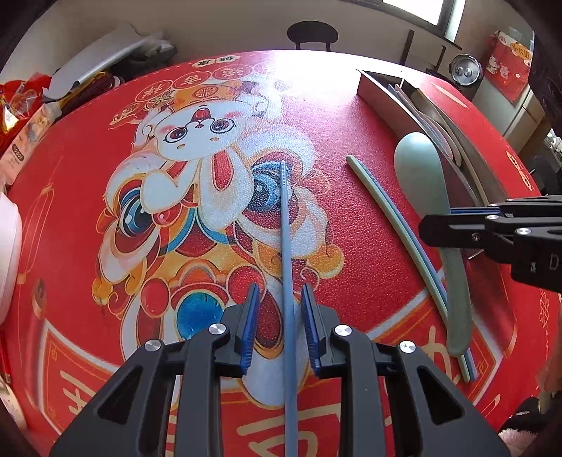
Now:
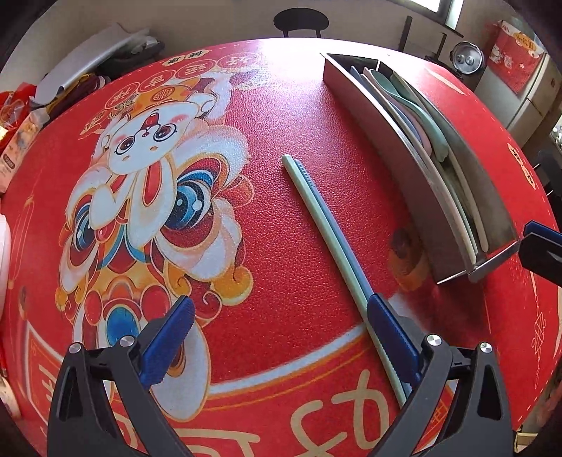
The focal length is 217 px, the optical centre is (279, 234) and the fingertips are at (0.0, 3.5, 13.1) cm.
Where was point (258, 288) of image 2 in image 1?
[348, 261]
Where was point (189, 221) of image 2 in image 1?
[273, 205]
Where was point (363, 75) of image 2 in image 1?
[398, 92]
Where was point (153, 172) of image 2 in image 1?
[221, 160]
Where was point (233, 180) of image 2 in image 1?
[309, 173]
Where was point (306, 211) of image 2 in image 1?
[373, 201]
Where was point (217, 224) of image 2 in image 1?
[303, 209]
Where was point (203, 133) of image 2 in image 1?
[266, 130]
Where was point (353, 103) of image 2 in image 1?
[390, 115]
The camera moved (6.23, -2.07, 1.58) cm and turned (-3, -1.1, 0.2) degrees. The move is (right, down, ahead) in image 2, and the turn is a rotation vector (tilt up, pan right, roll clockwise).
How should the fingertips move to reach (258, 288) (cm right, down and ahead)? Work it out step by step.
In image 1: (348, 261)
Lens distortion: small
Corrected for the turn = (348, 261) rotated by (3, 1.1, -0.2) degrees = (352, 249)
Parallax in x = 352 - 258 = 94 px
Pixels from centre = 352 - 279 = 73 px
Depth = (focal length * move right - pixels from centre * move ahead) / parallax = (217 * 6.23 - 73 * 1.58) / 94 = (1351.91 - 115.34) / 94 = 1236.57 / 94 = 13.2 cm
Right of the camera = (x - centre x) * depth / focal length = (258 - 279) * 13.2 / 217 = -1.3 cm
Down from the camera = (y - centre y) * depth / focal length = (288 - 234) * 13.2 / 217 = 3.3 cm
From the fingertips = (right, down, depth) - fingertips = (-1.3, 3.3, 13.2) - (0.0, 3.5, 13.1) = (-1.3, -0.2, 0.1) cm
Between the fingers? yes
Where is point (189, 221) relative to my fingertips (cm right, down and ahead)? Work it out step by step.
In image 1: (273, 205)
Lens distortion: small
Corrected for the turn = (273, 205) rotated by (3, 1.1, -0.2) degrees = (277, 193)
Parallax in x = 277 - 189 = 88 px
Pixels from centre = 277 - 279 = -2 px
Depth = (focal length * move right - pixels from centre * move ahead) / parallax = (217 * 6.23 - (-2) * 1.58) / 88 = (1351.91 - (-3.16)) / 88 = 1355.07 / 88 = 15.4 cm
Right of the camera ~ -6.8 cm
Down from the camera ~ -1.0 cm
From the fingertips = (right, down, depth) - fingertips = (-6.8, -1.0, 15.4) - (0.0, 3.5, 13.1) = (-6.8, -4.5, 2.3) cm
Between the fingers? no
